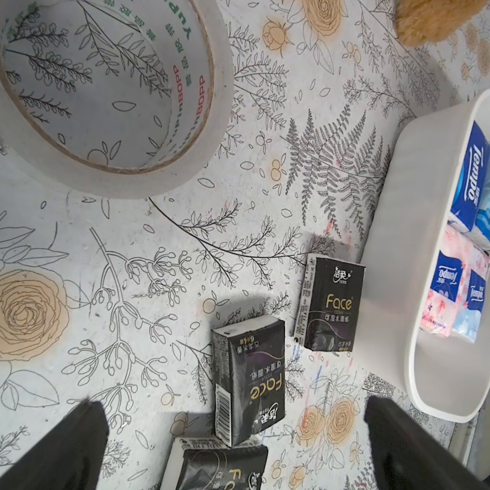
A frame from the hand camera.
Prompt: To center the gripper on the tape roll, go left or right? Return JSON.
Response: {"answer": "left"}

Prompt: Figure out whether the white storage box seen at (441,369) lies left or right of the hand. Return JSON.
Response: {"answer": "right"}

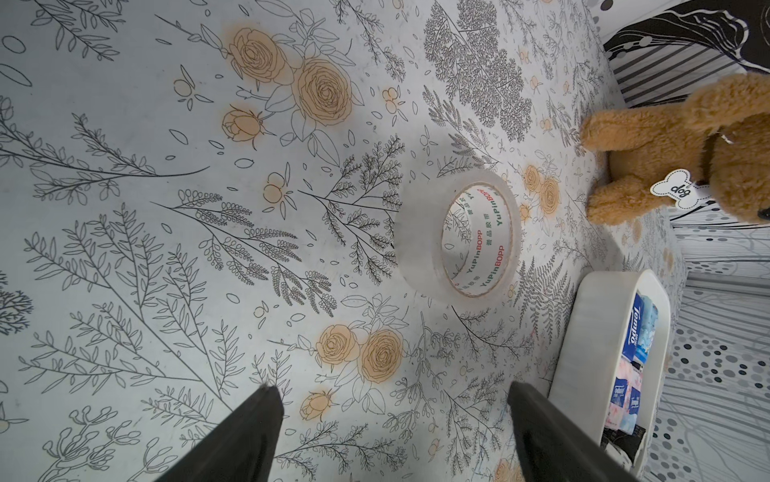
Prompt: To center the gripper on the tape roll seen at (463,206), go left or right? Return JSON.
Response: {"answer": "right"}

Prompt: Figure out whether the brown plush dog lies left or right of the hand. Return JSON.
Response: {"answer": "right"}

